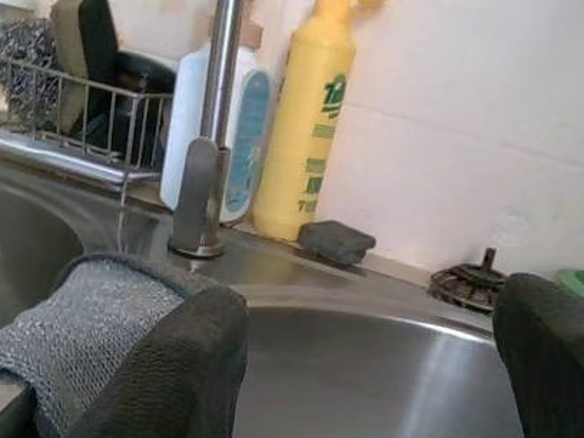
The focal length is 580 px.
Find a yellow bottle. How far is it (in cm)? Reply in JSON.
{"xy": [324, 49], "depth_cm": 43.9}
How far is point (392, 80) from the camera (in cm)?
47.1
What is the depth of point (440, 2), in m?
0.452
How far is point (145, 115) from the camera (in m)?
0.462
